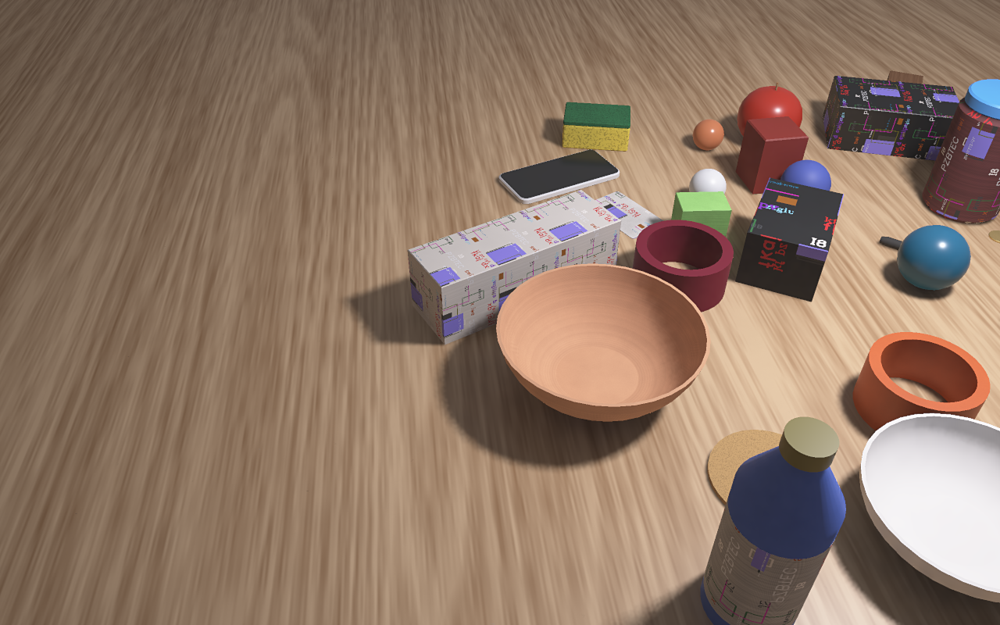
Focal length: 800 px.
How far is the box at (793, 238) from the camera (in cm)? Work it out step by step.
Actual span: about 7.8 cm
Opposite edges: (749, 227), (829, 248)
Span in pixels = sqrt((829 - 749)^2 + (248 - 227)^2) = 83 px
Distance = focal length * actual span / span in pixels = 800 * 7.8 / 83 = 75.2 cm
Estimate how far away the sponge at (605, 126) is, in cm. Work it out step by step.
Actual span: about 8.5 cm
Opposite edges: (564, 124), (629, 128)
Span in pixels = sqrt((629 - 564)^2 + (128 - 124)^2) = 65 px
Distance = focal length * actual span / span in pixels = 800 * 8.5 / 65 = 104.6 cm
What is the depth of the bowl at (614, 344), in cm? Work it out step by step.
Actual span: about 18.4 cm
Opposite edges: (496, 326), (706, 358)
Span in pixels = sqrt((706 - 496)^2 + (358 - 326)^2) = 212 px
Distance = focal length * actual span / span in pixels = 800 * 18.4 / 212 = 69.4 cm
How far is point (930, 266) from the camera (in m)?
0.791
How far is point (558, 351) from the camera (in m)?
0.752
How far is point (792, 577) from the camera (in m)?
0.484
